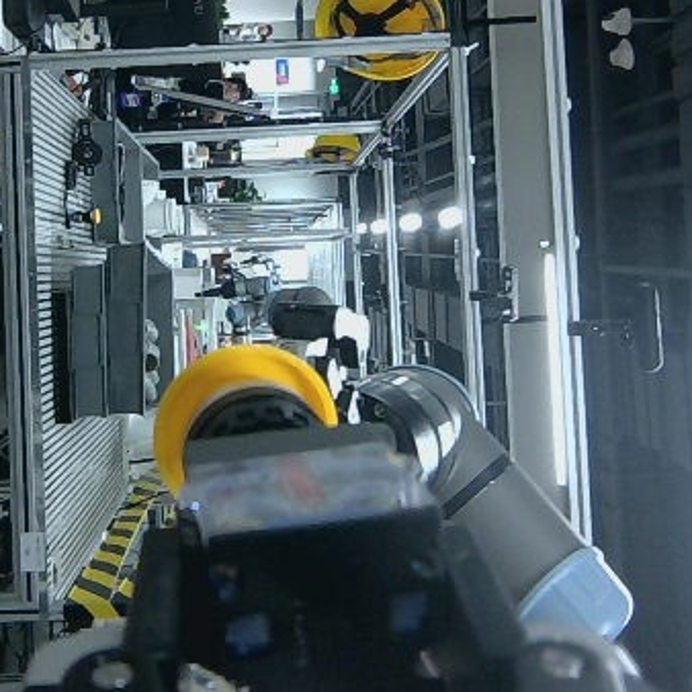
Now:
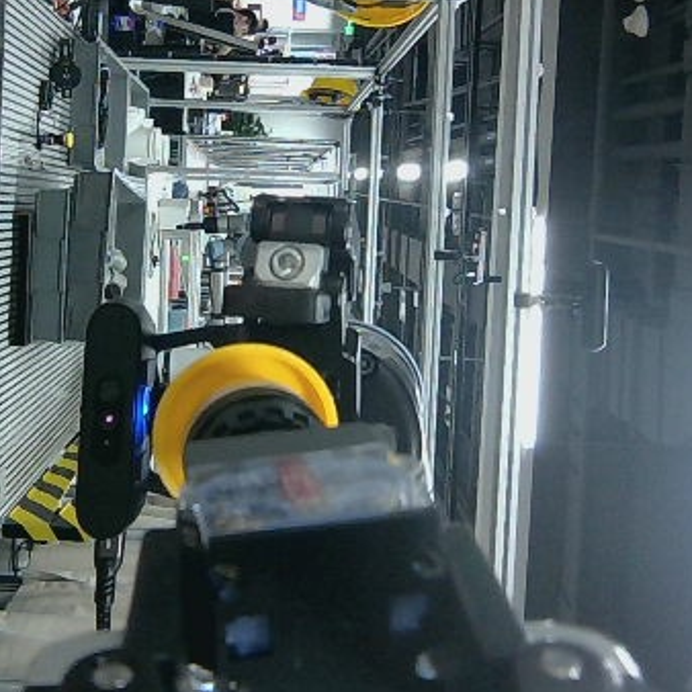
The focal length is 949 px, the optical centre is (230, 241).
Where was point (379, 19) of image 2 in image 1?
[392, 72]
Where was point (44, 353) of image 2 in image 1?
[85, 429]
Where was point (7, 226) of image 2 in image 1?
[46, 305]
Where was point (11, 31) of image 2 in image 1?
[37, 116]
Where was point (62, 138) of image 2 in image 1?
[88, 215]
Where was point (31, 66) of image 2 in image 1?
[55, 148]
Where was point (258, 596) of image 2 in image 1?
on the gripper
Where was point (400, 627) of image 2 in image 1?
on the gripper
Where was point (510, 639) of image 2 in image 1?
on the gripper
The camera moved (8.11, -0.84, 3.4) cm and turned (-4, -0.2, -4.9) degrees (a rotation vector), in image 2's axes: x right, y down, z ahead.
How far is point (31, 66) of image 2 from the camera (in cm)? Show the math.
Match in image 1: (55, 148)
Lens distortion: small
Corrected for the turn = (55, 148) rotated by (4, 0.2, 4.9) degrees = (68, 66)
Parallax in x = 68 - 31 = 37 px
Pixels from centre = 68 - 230 = -162 px
Depth = (focal length * move right - pixels from centre * move ahead) / parallax = (949 * 8.11 - (-162) * 3.4) / 37 = (7696.39 - (-550.8)) / 37 = 8247.19 / 37 = 222.9 cm
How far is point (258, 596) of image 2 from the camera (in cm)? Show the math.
Match in image 1: it moves with the camera, so can't triangulate
Estimated depth: about 13.0 cm
